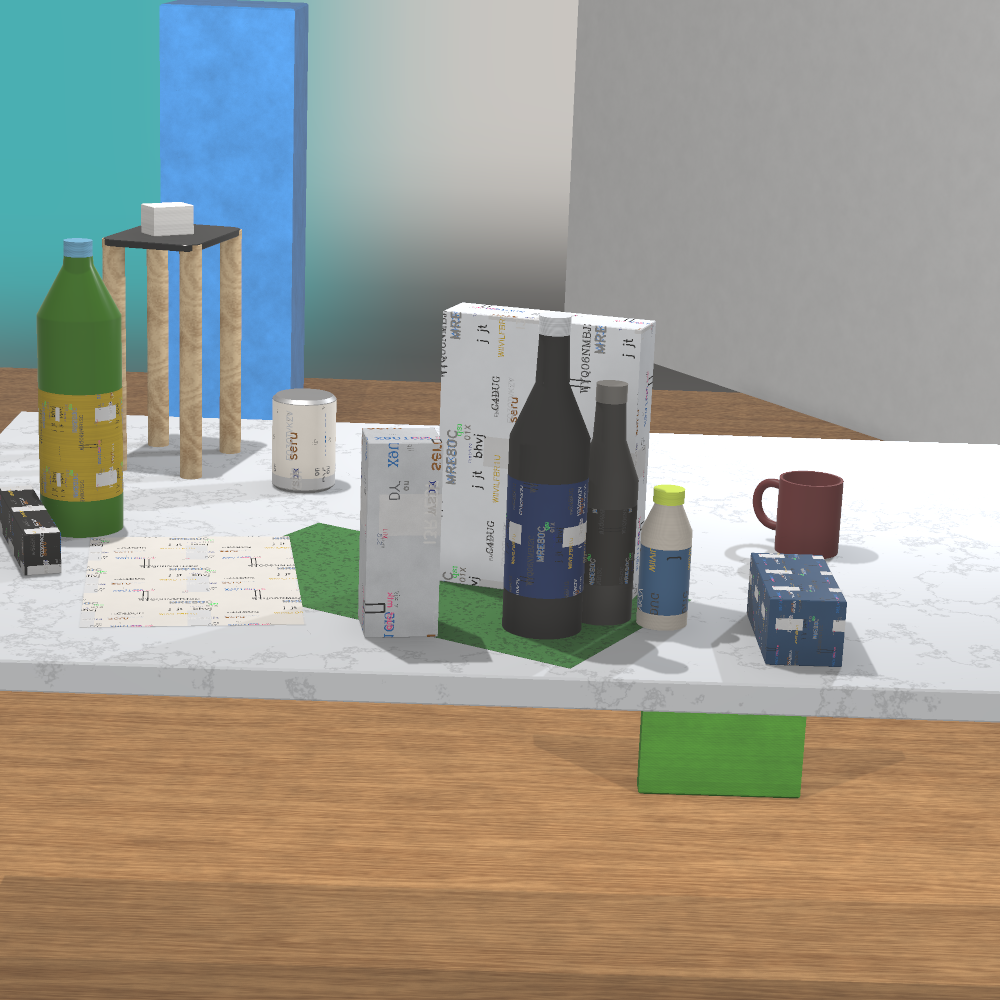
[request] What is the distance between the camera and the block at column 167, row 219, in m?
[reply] About 2.48 m
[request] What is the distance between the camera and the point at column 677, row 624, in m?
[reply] About 2.02 m
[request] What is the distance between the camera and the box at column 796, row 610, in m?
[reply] About 1.92 m
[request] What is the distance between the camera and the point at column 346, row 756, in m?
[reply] About 3.66 m
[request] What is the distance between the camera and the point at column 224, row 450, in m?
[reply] About 2.62 m
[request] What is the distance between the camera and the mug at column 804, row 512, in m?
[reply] About 2.26 m
